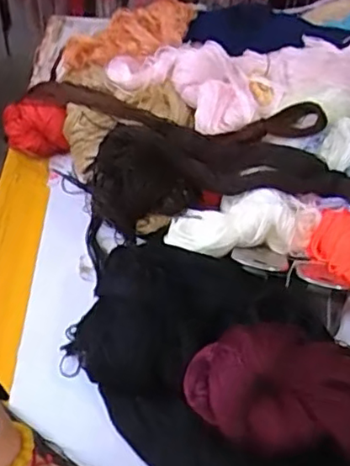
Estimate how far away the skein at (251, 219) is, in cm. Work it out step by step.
Opposite edges: (170, 224), (318, 221)
Actual size ≈ 14.9 cm
Size in the image = √((318 - 170)² + (224 - 221)²) = 148 px
Focal length ≈ 610 px
Depth = focal length · actual size / size in the image = 610 · 14.9 / 148 = 61.4 cm
